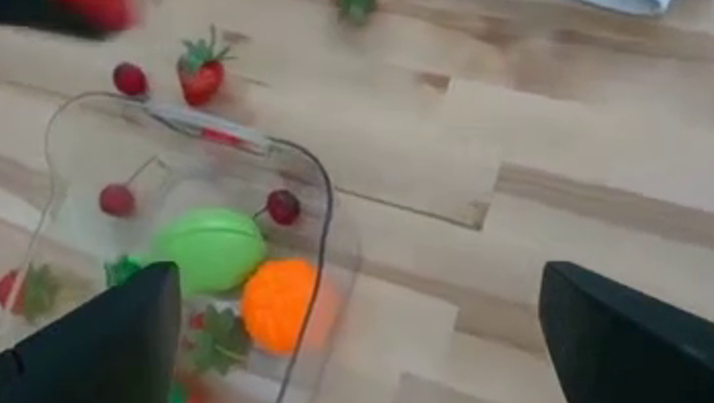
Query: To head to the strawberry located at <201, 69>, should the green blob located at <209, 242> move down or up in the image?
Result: up
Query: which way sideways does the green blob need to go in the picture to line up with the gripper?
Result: right
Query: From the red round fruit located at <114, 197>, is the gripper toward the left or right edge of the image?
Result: right
